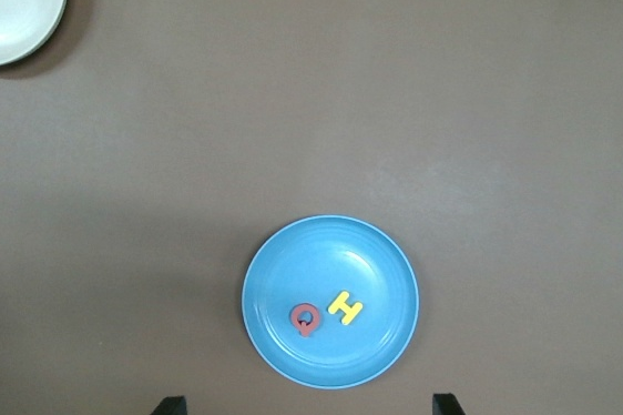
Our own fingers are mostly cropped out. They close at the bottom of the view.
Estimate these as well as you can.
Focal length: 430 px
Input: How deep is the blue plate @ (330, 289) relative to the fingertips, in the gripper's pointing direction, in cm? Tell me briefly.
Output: About 33.0 centimeters.
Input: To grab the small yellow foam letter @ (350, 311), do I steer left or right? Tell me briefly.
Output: Confirmed: right.
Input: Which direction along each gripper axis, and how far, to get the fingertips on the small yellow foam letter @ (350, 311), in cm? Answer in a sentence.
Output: Move 2.7 centimeters right, 5.3 centimeters down and 32.3 centimeters forward.
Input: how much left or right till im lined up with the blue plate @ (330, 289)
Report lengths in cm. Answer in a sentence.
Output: It's 0.4 centimeters right.
